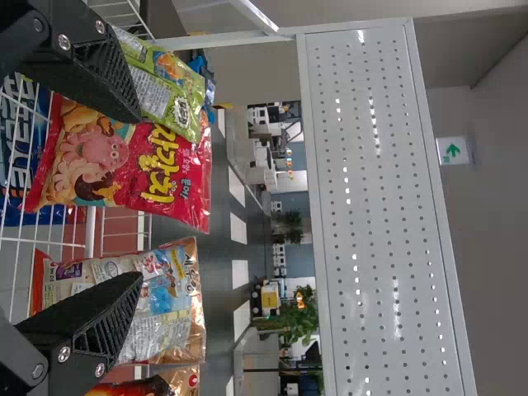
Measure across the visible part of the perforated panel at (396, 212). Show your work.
Physical size ≈ 18.9 cm
Edges: (312, 224), (444, 206)
Size in the image = √((444 − 312)² + (224 − 206)²) = 133 px
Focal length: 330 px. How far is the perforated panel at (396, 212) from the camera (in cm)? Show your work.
Distance from the camera = focal length × physical size ÷ size in the image = 330 × 18.9 ÷ 133 = 46.9 cm
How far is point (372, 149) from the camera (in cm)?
48.5
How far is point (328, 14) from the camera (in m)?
1.767
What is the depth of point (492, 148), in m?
2.144
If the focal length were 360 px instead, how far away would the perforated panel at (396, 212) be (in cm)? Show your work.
Distance from the camera = focal length × physical size ÷ size in the image = 360 × 18.9 ÷ 133 = 51.2 cm
